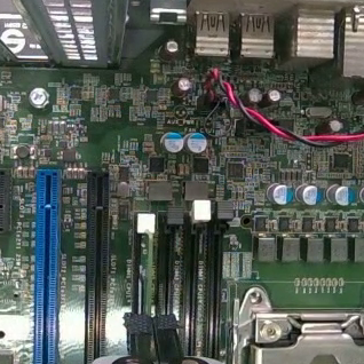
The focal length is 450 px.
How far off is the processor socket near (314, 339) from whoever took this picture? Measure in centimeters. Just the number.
20
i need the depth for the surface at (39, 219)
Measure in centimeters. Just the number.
18
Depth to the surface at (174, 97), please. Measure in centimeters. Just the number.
19
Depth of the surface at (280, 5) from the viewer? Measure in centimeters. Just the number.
17
